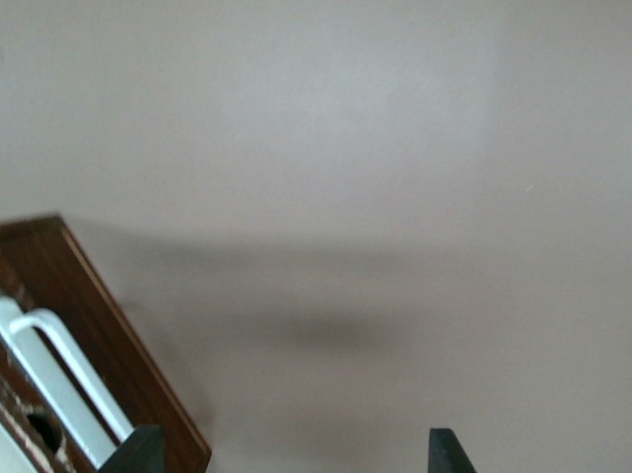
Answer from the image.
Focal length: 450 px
1. Going 4 inches along the direction the fingers point: short of the long white bar handle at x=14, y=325 still? Answer yes or no.
Yes
2. What lateral offset separates the long white bar handle from the gripper's fingertips? Report lengths in inches. Write numbers in words.
Nine inches to the left
